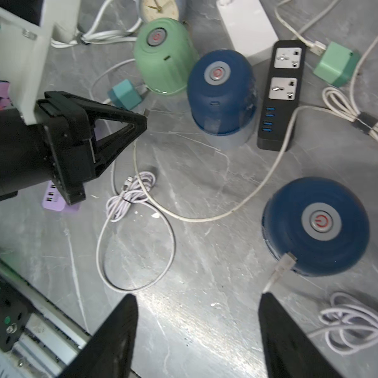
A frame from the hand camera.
the green grinder @ (166,56) distance from fingertips = 26.8 centimetres
wrist-cam TCP alignment to the black strip @ (280,95) = 12.3 centimetres to the right; 5.8 centimetres up
the white connector @ (284,263) or the teal adapter @ (124,95) nearest fingertips = the white connector
end effector to the mint adapter @ (336,64) axial = 26.8 centimetres
the navy grinder @ (221,91) in-plane end effector correction = 3.0 centimetres to the right; 6.8 centimetres up
planar gripper move to the mint adapter @ (336,64) = 19.6 centimetres to the right; 9.5 centimetres up
